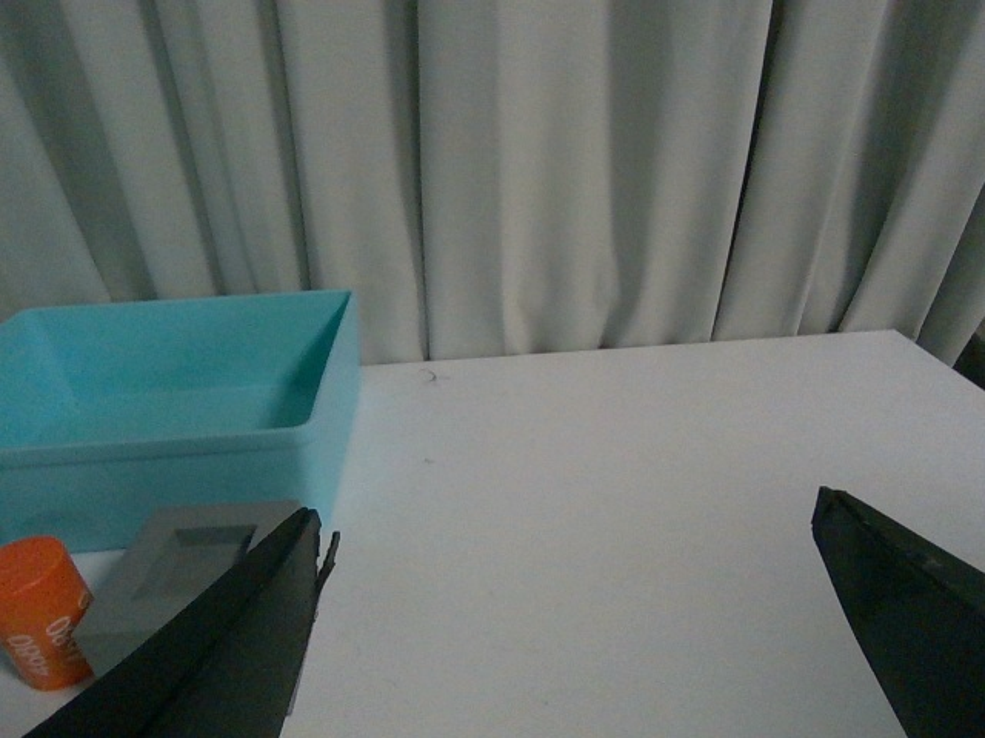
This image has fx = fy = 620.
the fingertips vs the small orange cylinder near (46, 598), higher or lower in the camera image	higher
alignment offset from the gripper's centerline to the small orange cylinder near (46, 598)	25.5 cm to the left, then 20.4 cm down
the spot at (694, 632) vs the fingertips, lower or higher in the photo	lower
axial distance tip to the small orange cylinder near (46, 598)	15.2 cm
